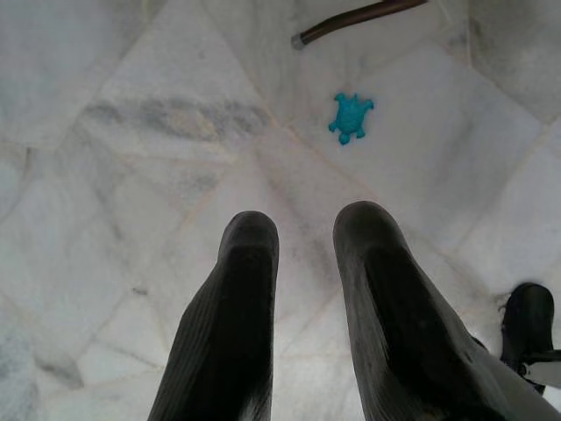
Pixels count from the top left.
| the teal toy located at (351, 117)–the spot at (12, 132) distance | 735 mm |
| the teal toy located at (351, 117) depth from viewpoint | 651 mm |
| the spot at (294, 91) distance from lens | 684 mm |
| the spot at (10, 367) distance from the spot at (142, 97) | 641 mm |
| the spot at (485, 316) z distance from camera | 630 mm |
